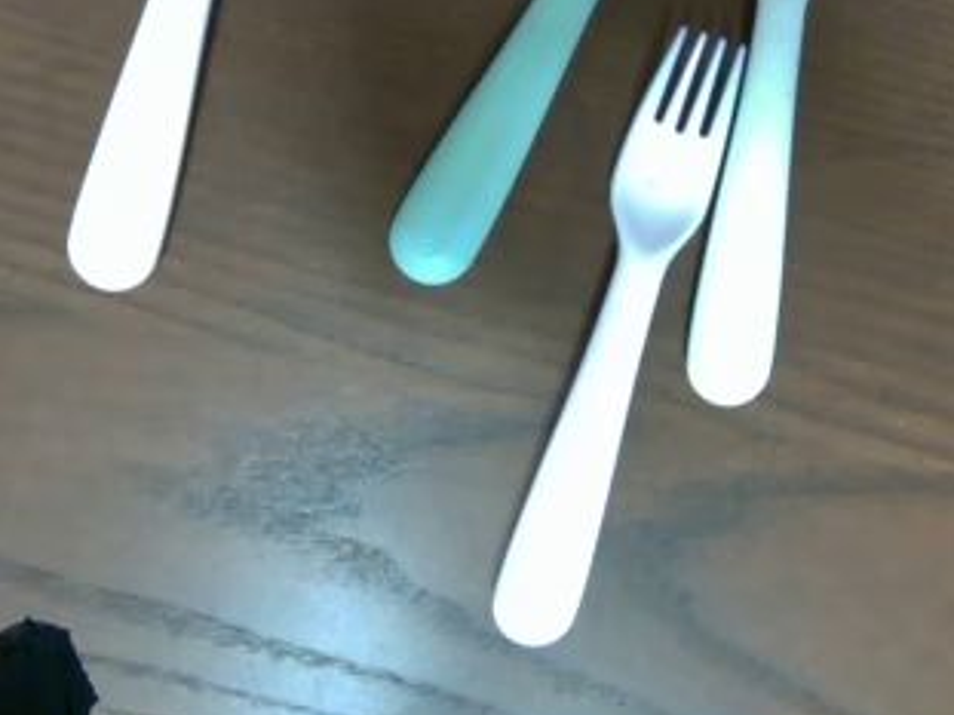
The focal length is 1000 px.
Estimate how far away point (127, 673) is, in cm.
25.7
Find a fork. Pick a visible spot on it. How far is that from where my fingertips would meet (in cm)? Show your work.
Where the fingertips would meet: at (527, 680), depth: about 9.5 cm
Fork: at (670, 158), depth: about 25.4 cm
Ahead = object depth - fingertip depth = 25.4 - 9.5 = 15.9 cm
Right of the fingertips: about 3.5 cm
Down from the fingertips: about -7.7 cm
Distance = sqrt(ahead^2 + right^2 + down^2) = sqrt(15.9^2 + 3.5^2 + (-7.7)^2) = 18.0 cm
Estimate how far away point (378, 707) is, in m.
0.261
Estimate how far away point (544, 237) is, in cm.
25.7
